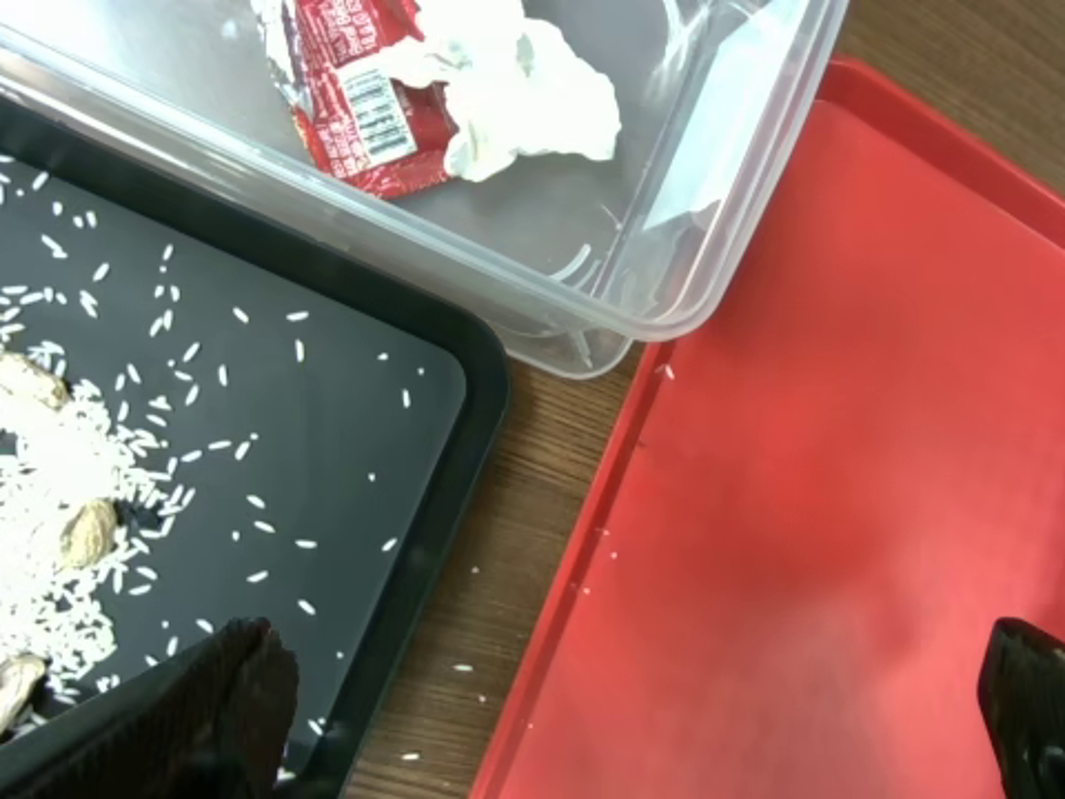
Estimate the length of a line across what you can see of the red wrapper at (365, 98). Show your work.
Real size ~ 4.2 cm
Opposite edges: (311, 98), (440, 98)
Size in the image = 440 - 311 = 129 px
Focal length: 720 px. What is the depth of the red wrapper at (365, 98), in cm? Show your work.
Depth = focal length * real size / size in the image = 720 * 4.2 / 129 = 23.4 cm
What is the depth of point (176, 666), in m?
0.076
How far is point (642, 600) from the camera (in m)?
0.289
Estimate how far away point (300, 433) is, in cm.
24.7
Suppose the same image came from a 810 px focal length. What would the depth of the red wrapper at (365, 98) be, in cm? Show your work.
Depth = focal length * real size / size in the image = 810 * 4.2 / 129 = 26.4 cm
